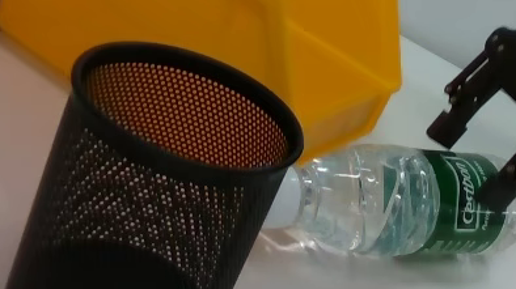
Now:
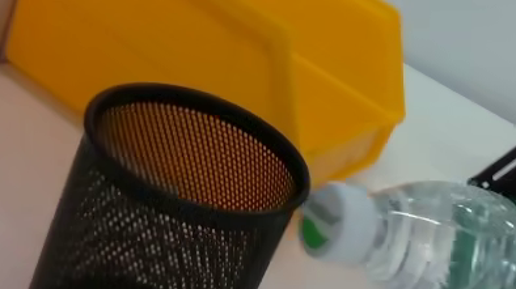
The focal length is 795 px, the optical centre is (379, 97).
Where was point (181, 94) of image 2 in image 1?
[172, 55]
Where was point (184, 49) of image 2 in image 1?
[176, 13]
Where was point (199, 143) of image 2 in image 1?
[191, 104]
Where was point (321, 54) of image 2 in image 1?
[317, 22]
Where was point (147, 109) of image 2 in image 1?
[137, 69]
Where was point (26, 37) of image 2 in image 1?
[17, 3]
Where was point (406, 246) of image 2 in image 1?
moved
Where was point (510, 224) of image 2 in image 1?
moved
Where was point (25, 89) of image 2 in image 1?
[17, 57]
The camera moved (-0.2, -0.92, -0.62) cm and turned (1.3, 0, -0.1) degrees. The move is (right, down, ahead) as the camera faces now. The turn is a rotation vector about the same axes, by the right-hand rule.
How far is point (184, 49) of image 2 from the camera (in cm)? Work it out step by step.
Same point in image 1: (176, 13)
Lens distortion: small
With the camera's turn undone = (176, 13) rotated by (-1.3, 0, 0.1) degrees = (177, 31)
Disparity in y = 31 - 49 = -18 px
Pixels from centre = 31 - 97 = -66 px
Depth = (focal length · move down - pixels from centre · move ahead) / disparity = (795 · (-0.92) - (-66) · (-0.62)) / (-18) = (-731.4 - 40.92) / (-18) = -772.32 / (-18) = 42.9 cm
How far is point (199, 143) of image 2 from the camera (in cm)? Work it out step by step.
Same point in image 1: (191, 104)
Lens distortion: small
With the camera's turn undone = (191, 104) rotated by (-1.3, 0, 0.1) degrees = (191, 122)
Disparity in y = 122 - 143 = -21 px
Pixels from centre = 122 - 97 = 25 px
Depth = (focal length · move down - pixels from centre · move ahead) / disparity = (795 · (-0.92) - 25 · (-0.62)) / (-21) = (-731.4 - (-15.5)) / (-21) = -715.9 / (-21) = 34.1 cm
